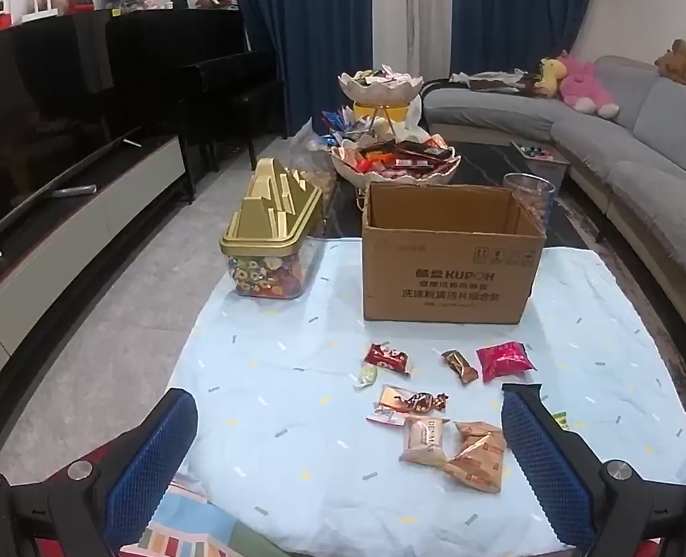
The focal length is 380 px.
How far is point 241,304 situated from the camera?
22.60 inches

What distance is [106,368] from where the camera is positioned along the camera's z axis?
1003mm

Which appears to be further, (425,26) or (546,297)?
(425,26)

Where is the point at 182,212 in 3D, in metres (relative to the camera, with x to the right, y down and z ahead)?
(-0.849, -0.352, 1.830)

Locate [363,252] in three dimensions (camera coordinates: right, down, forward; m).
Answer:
(0.025, -0.033, 0.468)

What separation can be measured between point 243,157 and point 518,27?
231.8 cm

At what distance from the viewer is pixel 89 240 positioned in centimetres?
115.5

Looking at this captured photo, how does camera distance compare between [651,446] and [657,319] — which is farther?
[657,319]

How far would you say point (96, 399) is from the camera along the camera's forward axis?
0.905 metres

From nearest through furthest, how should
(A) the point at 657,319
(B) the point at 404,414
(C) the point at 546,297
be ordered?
1. (B) the point at 404,414
2. (C) the point at 546,297
3. (A) the point at 657,319

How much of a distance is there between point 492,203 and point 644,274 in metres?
1.194

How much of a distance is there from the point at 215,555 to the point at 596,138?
6.441 feet

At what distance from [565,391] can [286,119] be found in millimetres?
2814

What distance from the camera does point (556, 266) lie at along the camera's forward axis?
2.027ft

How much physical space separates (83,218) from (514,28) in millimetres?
3003

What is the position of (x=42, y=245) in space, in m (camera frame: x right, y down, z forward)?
(-0.973, -0.111, 0.920)

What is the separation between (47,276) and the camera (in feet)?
3.142

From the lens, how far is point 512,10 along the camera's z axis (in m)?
2.088

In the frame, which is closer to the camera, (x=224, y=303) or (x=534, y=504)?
(x=534, y=504)

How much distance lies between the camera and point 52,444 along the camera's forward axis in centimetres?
76.3

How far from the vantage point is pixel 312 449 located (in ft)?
1.237

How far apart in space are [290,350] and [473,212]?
1.150 ft

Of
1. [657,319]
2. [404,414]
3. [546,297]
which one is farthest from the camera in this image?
[657,319]
